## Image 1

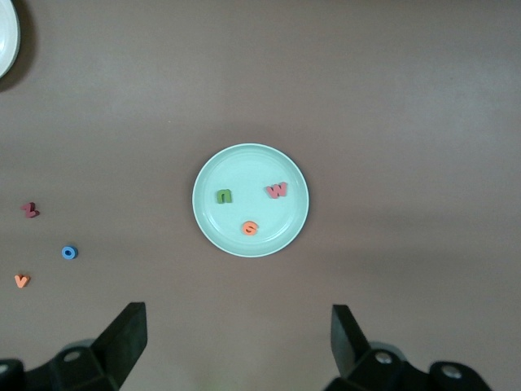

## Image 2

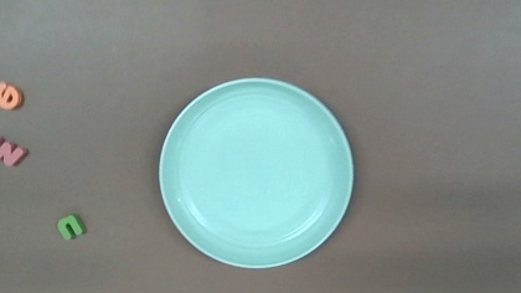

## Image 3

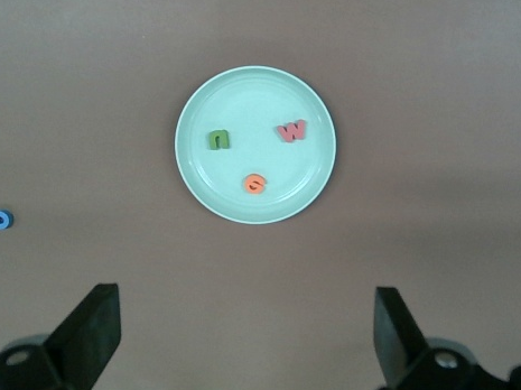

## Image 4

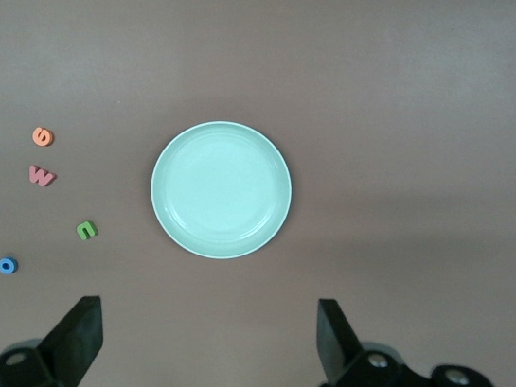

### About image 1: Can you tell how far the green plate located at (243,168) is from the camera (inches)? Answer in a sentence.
The camera sees the green plate located at (243,168) at a depth of 21 inches.

